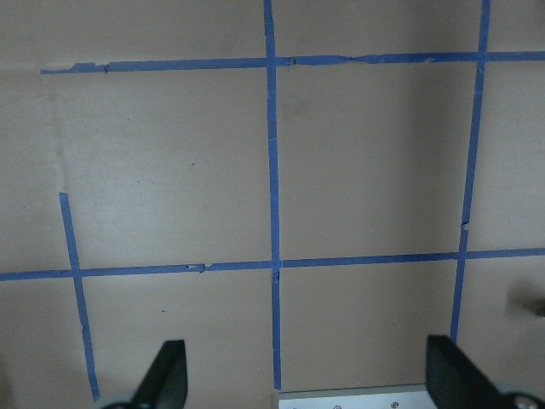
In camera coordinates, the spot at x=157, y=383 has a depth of 12cm.
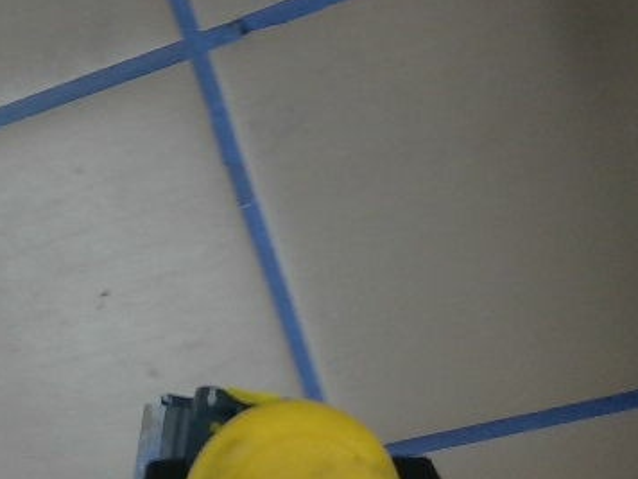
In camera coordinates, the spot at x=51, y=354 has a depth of 46cm.
